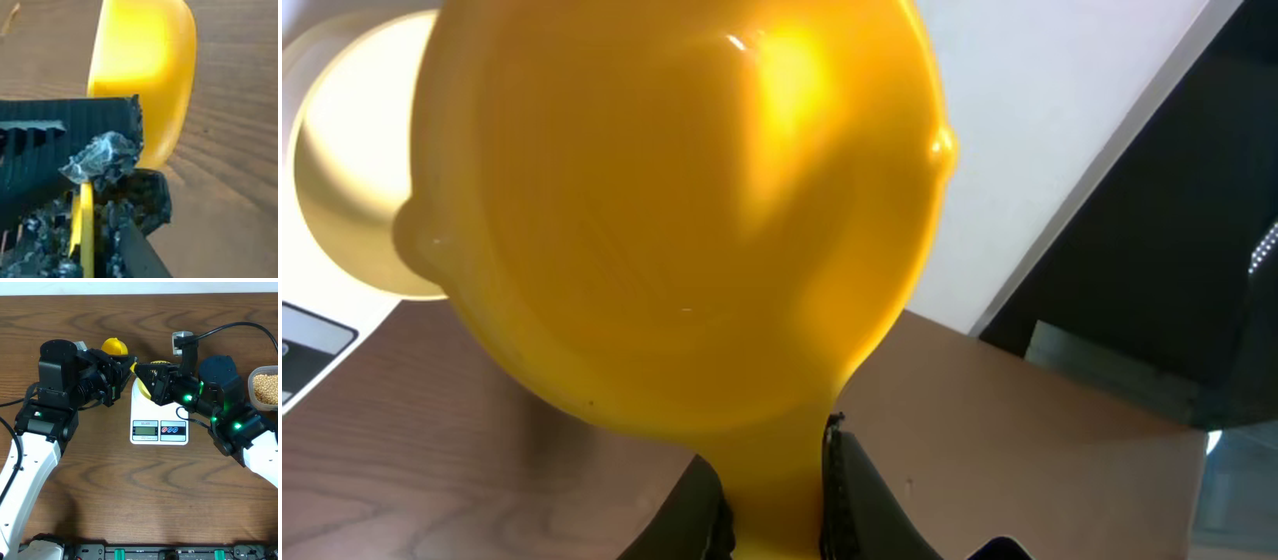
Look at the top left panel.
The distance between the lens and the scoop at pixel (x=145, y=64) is 13 centimetres.
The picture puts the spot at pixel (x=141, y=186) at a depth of 12 centimetres.
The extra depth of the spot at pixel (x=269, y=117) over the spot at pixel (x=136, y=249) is 33 centimetres.
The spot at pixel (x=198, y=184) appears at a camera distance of 44 centimetres.
